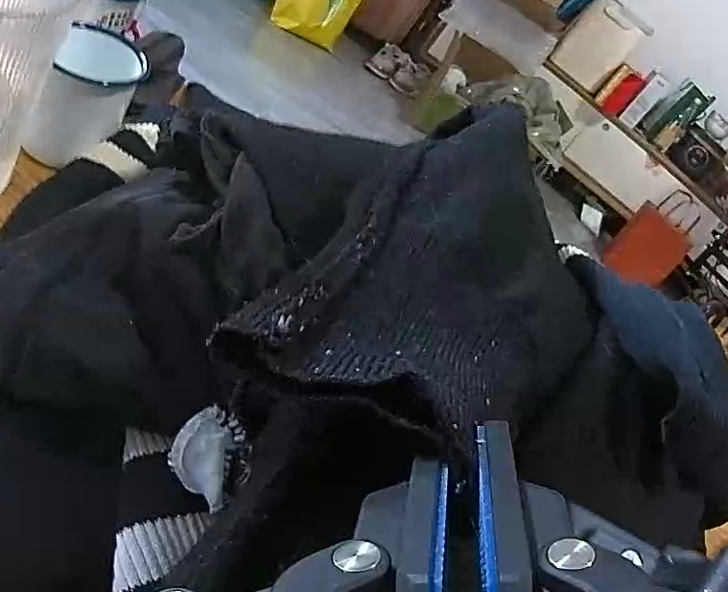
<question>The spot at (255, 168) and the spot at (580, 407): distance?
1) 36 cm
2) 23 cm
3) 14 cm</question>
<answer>3</answer>
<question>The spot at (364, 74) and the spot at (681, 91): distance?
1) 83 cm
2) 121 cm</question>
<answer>2</answer>
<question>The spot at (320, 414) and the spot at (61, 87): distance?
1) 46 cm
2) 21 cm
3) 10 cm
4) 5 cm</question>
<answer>2</answer>
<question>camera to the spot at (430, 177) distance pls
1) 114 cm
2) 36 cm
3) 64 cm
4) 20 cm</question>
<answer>4</answer>
